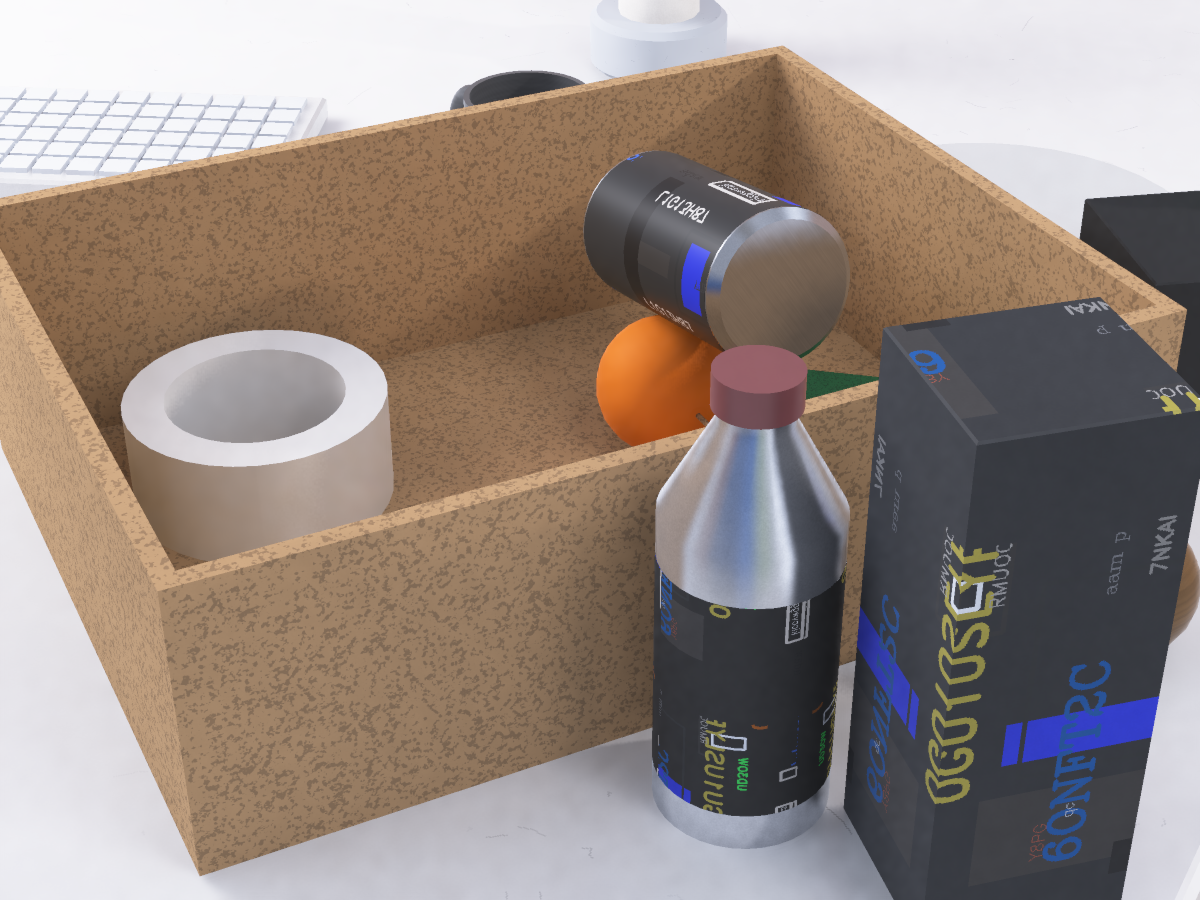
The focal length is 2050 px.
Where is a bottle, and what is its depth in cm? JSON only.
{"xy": [748, 613], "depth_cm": 64.9}
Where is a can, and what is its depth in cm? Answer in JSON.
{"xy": [716, 254], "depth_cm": 79.9}
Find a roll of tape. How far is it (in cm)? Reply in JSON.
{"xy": [255, 405], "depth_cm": 90.7}
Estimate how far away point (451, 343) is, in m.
0.992
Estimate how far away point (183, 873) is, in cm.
69.5
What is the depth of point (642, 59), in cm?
125.6
